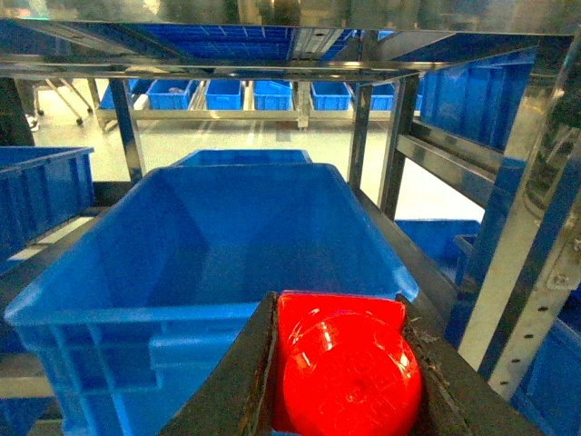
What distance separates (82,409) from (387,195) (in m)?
0.935

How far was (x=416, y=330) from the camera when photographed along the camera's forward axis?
0.269ft

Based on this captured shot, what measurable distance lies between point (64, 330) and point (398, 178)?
951 millimetres

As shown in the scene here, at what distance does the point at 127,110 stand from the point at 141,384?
35.13 inches

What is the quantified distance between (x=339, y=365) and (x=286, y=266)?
1.951ft

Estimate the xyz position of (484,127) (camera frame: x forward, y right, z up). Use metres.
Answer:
(0.745, 0.388, 0.204)

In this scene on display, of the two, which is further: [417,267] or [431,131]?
[431,131]

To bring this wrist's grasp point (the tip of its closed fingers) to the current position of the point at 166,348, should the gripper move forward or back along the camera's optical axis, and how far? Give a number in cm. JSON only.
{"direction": "forward", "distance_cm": 16.7}

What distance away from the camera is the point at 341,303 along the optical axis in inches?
3.33

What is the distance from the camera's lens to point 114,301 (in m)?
0.437

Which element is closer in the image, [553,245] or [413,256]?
[553,245]

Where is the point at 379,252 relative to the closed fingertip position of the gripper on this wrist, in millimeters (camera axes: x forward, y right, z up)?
(268, 76, -3)

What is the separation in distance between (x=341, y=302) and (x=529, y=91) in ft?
1.124

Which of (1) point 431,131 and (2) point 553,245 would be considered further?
(1) point 431,131

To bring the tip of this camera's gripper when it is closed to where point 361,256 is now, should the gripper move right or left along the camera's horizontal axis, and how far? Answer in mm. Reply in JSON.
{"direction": "right", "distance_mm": 71}

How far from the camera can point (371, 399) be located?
66 millimetres

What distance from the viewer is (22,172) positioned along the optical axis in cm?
79.6

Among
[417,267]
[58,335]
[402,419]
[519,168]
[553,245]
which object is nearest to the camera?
[402,419]

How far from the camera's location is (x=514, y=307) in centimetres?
46.9

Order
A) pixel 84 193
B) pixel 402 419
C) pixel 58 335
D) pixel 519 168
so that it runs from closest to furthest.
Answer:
pixel 402 419 < pixel 58 335 < pixel 519 168 < pixel 84 193

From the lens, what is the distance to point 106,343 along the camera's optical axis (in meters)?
0.272

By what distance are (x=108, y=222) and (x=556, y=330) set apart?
63.3 cm

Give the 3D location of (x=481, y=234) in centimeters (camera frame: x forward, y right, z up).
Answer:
(40.4, 20.7, -0.9)

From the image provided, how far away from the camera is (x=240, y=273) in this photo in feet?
2.111

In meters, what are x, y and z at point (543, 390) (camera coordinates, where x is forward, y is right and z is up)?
(0.554, 0.378, -0.250)

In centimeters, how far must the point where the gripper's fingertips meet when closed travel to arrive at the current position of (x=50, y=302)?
30.5

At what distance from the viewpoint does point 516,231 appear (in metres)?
0.368
